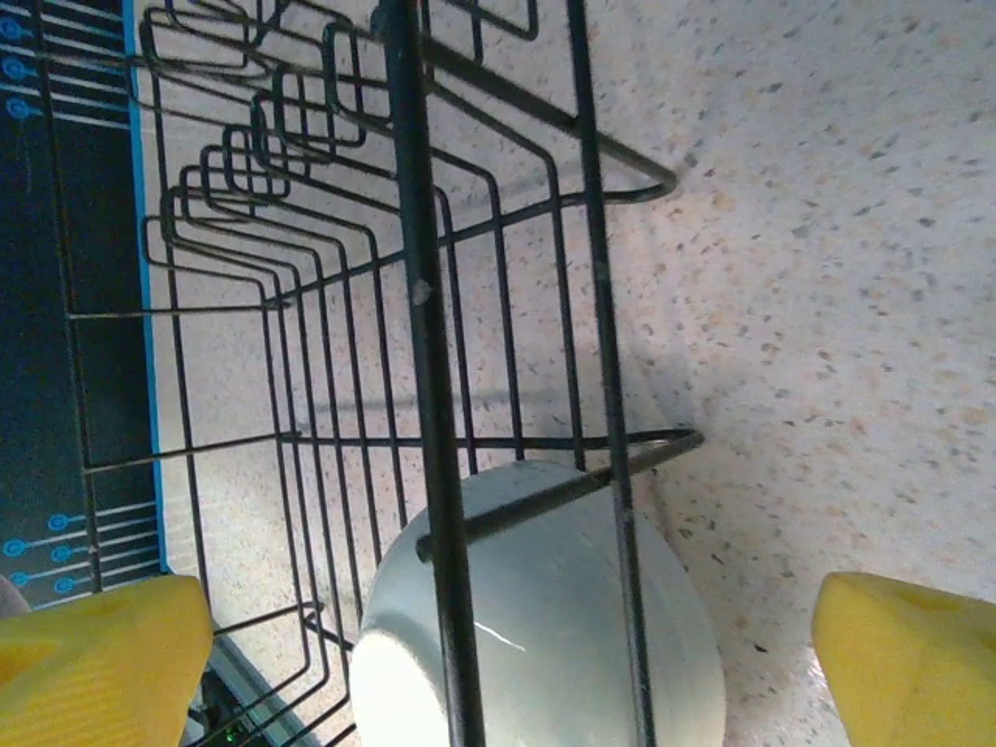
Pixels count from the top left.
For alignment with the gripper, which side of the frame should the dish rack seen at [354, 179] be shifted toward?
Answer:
right
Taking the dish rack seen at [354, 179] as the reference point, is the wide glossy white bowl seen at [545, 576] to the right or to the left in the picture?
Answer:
right
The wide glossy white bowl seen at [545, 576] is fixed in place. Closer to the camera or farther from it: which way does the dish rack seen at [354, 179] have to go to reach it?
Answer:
closer
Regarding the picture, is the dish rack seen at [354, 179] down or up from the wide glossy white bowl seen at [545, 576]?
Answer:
up
